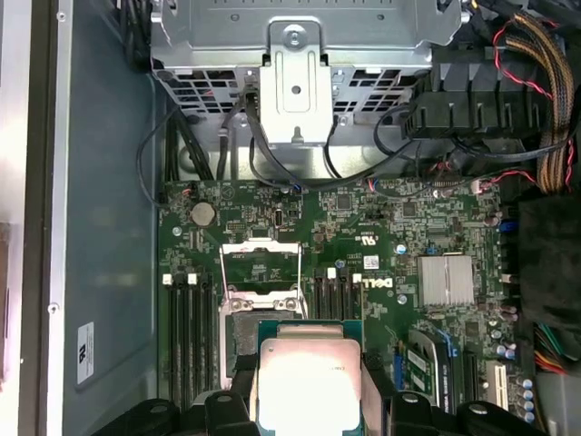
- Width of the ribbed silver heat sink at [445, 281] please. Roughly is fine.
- 0.05 meters
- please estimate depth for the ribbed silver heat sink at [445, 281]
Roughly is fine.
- 0.31 meters
